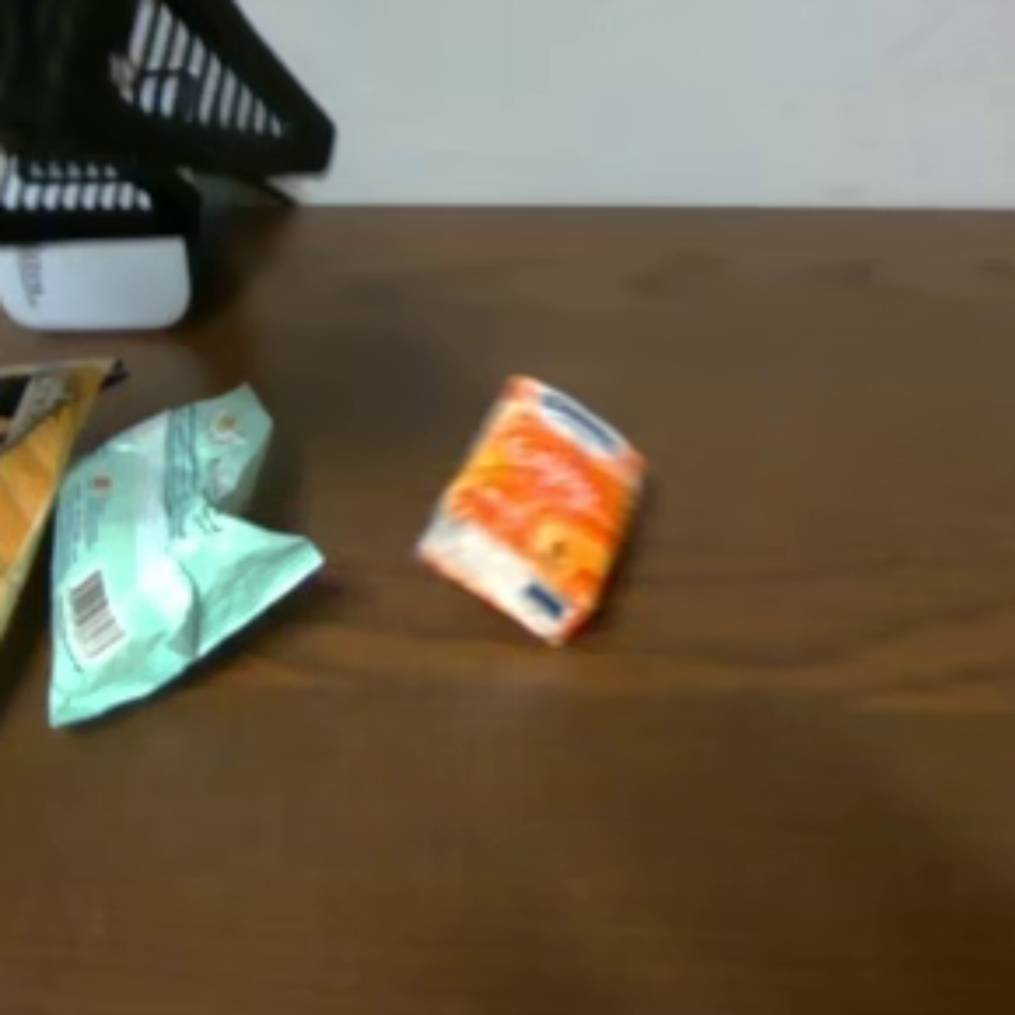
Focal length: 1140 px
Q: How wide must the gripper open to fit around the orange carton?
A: 5.4 cm
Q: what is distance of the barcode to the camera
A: 30.9 cm
